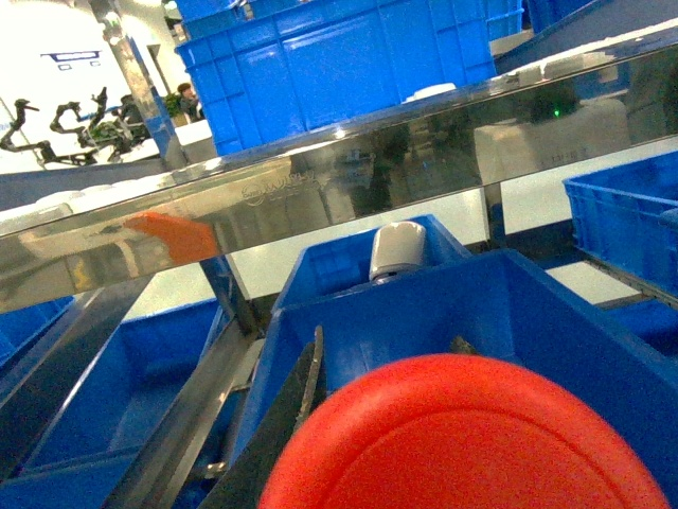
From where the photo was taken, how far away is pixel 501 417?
0.064 metres

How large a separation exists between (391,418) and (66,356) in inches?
23.41

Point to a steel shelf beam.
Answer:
(351, 186)

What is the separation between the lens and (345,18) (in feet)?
1.801

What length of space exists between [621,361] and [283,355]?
0.368 m

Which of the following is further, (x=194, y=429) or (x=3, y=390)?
(x=194, y=429)

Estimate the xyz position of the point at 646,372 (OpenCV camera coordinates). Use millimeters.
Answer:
(227, 84, 325)

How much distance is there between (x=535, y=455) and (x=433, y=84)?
57.2 cm

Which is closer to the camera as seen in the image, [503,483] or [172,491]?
[503,483]

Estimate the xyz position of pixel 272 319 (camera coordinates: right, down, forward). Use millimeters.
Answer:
(-109, 80, 606)

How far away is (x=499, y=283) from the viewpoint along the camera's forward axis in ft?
2.001

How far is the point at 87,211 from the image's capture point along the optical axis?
0.810ft

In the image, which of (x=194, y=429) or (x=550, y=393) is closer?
(x=550, y=393)

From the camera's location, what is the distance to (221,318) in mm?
1098

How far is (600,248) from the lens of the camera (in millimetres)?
889

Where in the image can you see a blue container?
(550, 318)

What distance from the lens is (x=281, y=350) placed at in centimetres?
55.0

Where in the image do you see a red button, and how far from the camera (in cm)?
(477, 445), 6.2 cm

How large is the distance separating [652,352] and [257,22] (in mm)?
566

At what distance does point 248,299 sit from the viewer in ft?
3.444
